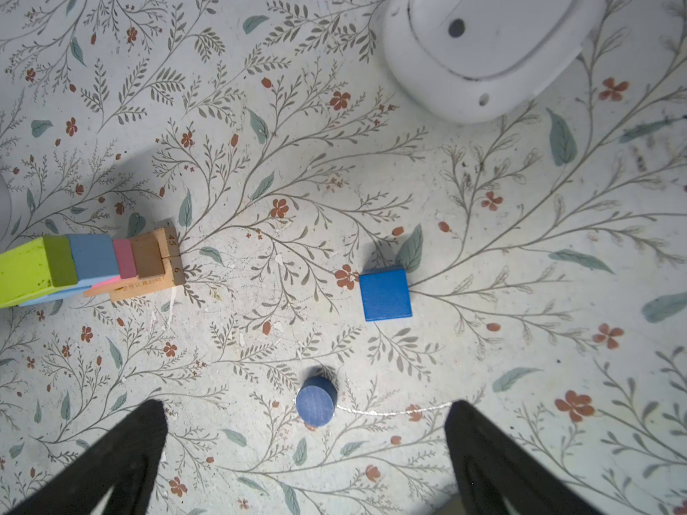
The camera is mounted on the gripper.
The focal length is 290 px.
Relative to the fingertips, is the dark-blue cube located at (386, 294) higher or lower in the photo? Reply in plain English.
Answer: The dark-blue cube located at (386, 294) is higher in the photo.
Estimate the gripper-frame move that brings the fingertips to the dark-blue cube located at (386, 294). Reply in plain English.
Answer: In the gripper's own frame, the offset from the fingertips to the dark-blue cube located at (386, 294) is 0.053 m to the right, 0.020 m down and 0.093 m forward.
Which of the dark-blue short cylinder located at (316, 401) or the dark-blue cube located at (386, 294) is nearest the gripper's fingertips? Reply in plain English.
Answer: Of the dark-blue short cylinder located at (316, 401) and the dark-blue cube located at (386, 294), the fingers are closer to the dark-blue cube.
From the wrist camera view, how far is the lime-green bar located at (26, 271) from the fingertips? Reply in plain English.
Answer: The gap from the gripper tips to the lime-green bar located at (26, 271) is around 0.187 m.
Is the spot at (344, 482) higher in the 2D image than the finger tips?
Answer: No.
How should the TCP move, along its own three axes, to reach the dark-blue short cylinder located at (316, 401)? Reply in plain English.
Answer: Measured from the fingertips in gripper coordinates, the dark-blue short cylinder located at (316, 401) lies 0.009 m to the right, 0.106 m down and 0.085 m forward.
